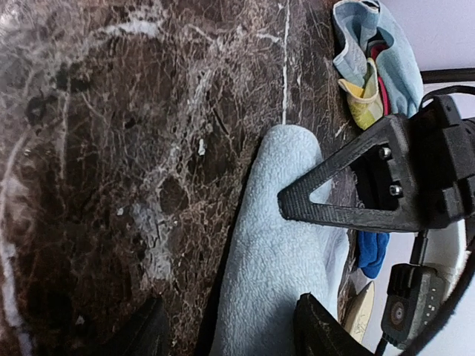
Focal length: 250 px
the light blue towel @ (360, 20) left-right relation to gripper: right
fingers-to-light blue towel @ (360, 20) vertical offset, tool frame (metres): up 0.178
